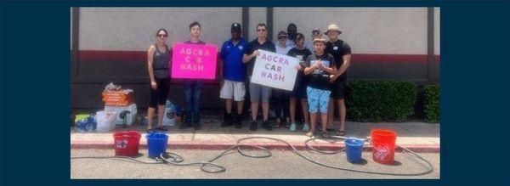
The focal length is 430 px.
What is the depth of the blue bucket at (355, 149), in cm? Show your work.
Edge pixels: (354, 137), (354, 163)
True size ≈ 37.2 cm
Size in the image = 163 - 137 = 26 px
Distance = focal length × true size / size in the image = 430 × 37.2 / 26 = 615.2 cm
